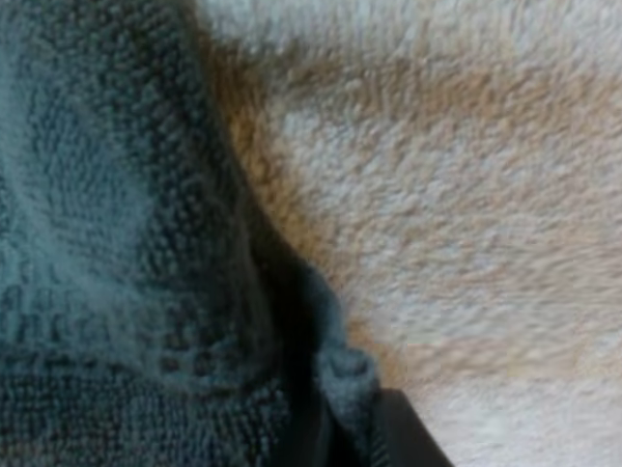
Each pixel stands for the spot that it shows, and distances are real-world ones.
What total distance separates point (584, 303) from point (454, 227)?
0.04 metres

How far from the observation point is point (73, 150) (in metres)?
0.14

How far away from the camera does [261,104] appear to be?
143mm

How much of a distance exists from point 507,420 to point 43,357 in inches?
4.88

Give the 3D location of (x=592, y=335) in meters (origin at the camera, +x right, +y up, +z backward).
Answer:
(0.075, -0.027, -0.170)

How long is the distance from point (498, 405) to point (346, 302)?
0.05 meters

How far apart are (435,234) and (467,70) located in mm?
39

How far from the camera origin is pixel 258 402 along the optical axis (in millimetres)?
137

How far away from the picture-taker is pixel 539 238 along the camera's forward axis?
0.514 feet

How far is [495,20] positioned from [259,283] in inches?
3.05

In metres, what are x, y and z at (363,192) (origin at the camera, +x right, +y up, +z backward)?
(0.012, 0.010, -0.146)

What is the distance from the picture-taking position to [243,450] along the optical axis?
0.14 metres

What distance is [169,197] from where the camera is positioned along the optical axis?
5.10 inches

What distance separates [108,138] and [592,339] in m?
0.13

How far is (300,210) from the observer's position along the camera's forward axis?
14.9cm

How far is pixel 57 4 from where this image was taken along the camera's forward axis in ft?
0.41

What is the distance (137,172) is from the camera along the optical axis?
5.10 inches

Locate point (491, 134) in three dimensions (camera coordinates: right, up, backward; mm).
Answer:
(42, 23, -145)
